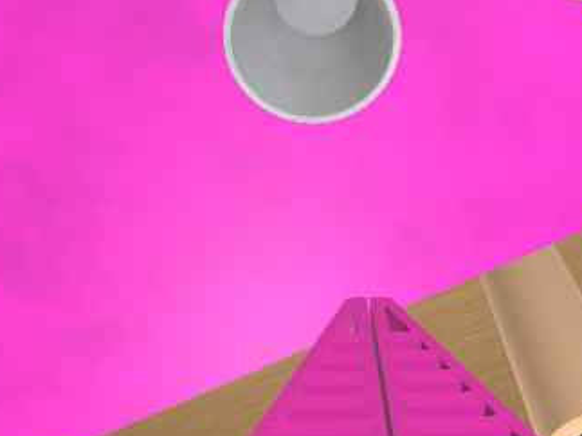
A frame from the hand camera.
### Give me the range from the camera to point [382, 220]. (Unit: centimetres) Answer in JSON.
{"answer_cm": 39.2}

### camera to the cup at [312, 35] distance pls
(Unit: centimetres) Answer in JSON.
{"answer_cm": 32.2}

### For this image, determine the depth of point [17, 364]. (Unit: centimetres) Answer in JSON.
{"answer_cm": 48.3}

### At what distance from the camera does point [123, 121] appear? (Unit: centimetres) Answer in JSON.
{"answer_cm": 36.2}

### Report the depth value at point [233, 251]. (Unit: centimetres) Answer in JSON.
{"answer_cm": 41.2}

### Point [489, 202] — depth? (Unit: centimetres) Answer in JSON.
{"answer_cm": 38.0}

